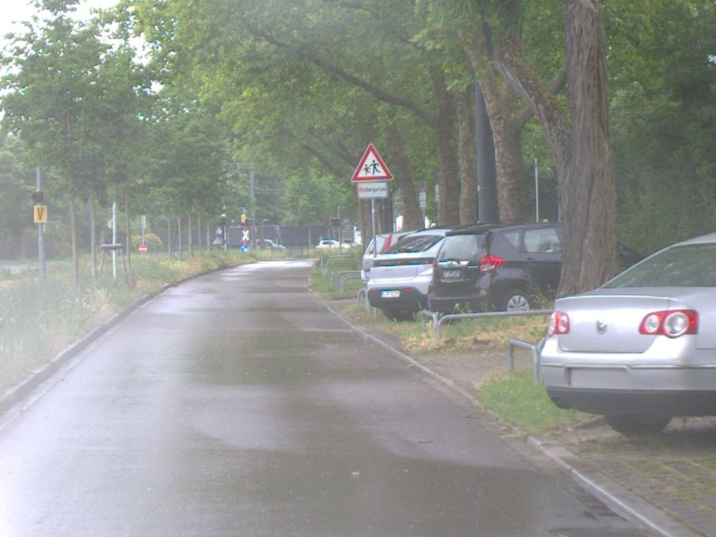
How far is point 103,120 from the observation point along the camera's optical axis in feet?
157

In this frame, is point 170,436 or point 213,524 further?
point 170,436

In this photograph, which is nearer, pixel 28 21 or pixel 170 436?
pixel 170 436

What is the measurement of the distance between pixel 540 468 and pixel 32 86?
33329 millimetres

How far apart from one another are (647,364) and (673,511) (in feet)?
8.90

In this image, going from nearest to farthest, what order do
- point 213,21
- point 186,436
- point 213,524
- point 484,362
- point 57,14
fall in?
point 213,524, point 186,436, point 484,362, point 57,14, point 213,21

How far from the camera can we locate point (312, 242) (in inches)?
1859

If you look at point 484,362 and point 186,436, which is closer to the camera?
point 186,436

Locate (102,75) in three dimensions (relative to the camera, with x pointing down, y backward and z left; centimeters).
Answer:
(-389, -4805, 518)

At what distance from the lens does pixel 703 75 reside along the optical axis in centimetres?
4395

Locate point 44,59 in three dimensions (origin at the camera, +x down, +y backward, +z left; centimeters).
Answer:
(-421, -4808, 637)

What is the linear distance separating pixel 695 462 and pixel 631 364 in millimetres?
848

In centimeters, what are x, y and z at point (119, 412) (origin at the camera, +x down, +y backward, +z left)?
(125, -2053, 207)

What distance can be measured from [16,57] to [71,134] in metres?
2.44

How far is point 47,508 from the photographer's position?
13413mm

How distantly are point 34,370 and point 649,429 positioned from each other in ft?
23.6

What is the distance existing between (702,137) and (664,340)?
29601 millimetres

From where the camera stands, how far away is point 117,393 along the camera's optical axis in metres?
23.4

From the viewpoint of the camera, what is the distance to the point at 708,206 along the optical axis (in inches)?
1856

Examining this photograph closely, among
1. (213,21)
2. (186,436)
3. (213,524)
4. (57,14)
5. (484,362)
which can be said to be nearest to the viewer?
(213,524)

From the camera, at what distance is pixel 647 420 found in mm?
17248

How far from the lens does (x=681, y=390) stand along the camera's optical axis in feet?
51.9

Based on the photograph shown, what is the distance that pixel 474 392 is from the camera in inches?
913
